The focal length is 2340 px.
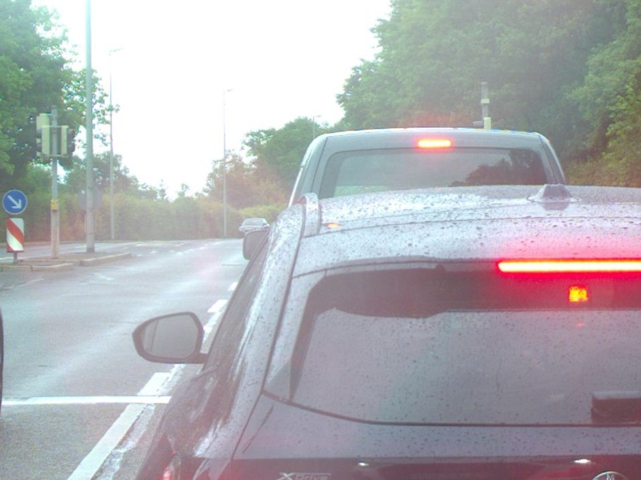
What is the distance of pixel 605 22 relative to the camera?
6445 cm

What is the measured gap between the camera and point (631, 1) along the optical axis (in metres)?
63.4

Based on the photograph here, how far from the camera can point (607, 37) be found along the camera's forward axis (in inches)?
2752

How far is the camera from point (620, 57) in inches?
2347

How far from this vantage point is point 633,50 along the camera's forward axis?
5954 centimetres

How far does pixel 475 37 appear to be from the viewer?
67050mm

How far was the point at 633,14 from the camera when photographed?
64102 mm
